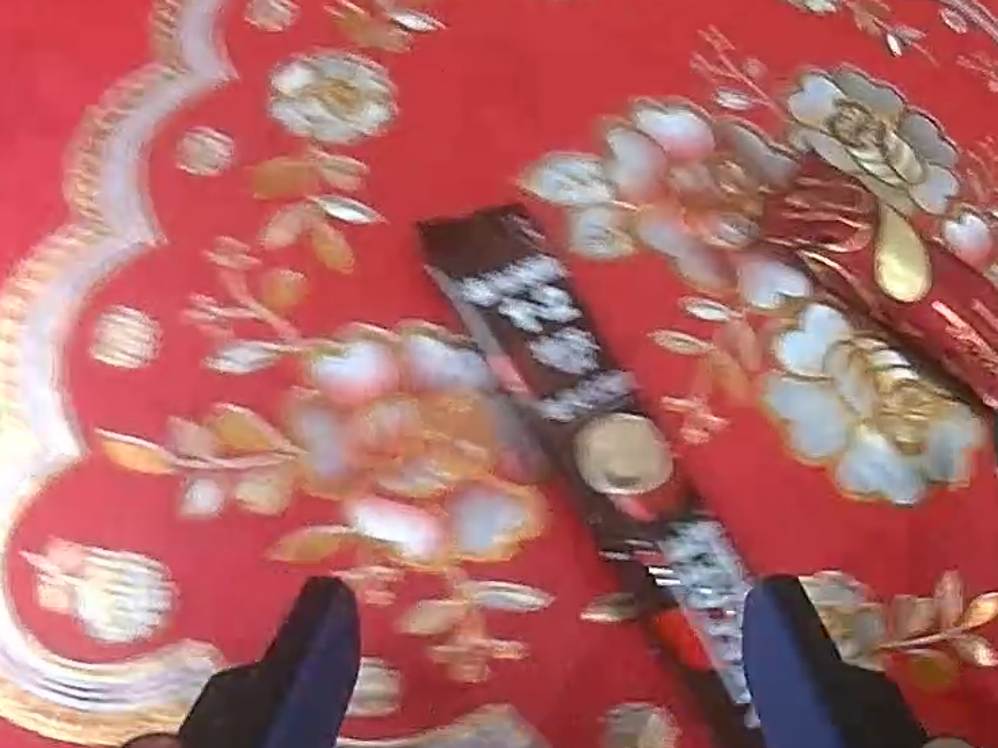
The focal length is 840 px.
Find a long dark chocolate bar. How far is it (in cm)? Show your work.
Location: (683, 573)
Opposite edges: (604, 557), (701, 500)
Apparent size = √((701 - 604)² + (557 - 500)²) = 113 px
Real size ≈ 2.0 cm
Distance from the camera = focal length × real size / apparent size = 840 × 2.0 / 113 = 14.9 cm
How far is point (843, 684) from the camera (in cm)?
8.8
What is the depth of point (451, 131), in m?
0.177
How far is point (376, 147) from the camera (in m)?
0.171
